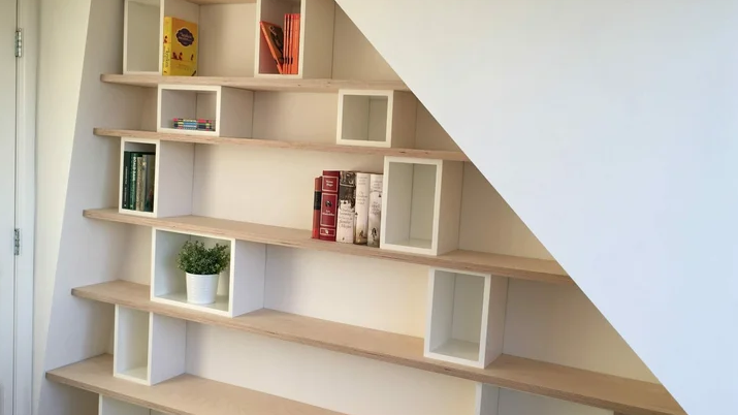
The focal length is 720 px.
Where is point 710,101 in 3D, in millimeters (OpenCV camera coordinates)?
(678, -210, 1452)

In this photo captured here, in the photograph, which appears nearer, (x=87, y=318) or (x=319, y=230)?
(x=319, y=230)

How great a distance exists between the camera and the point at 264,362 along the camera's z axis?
3057mm

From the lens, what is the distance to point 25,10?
3.06 m

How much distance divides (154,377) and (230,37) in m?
1.48

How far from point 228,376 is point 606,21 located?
225cm

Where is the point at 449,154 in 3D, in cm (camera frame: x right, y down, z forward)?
(26, -17, 236)

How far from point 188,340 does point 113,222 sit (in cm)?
66

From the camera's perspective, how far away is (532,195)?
1.63 meters

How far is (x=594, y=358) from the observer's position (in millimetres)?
2479

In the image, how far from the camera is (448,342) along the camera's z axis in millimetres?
2646

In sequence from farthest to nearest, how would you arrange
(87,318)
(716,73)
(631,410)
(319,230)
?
(87,318), (319,230), (631,410), (716,73)

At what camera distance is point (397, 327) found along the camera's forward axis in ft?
9.11

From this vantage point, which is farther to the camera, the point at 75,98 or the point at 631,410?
the point at 75,98

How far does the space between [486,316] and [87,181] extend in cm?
187

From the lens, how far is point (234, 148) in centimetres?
307

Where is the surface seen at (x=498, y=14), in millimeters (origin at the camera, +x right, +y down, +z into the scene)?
(297, -444, 1676)

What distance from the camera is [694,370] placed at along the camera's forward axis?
1.49 m

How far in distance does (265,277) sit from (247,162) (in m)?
0.49

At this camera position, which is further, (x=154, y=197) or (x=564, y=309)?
(x=154, y=197)

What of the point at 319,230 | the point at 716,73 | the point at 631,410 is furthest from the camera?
the point at 319,230

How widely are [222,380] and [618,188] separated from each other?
2.16m

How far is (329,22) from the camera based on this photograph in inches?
109
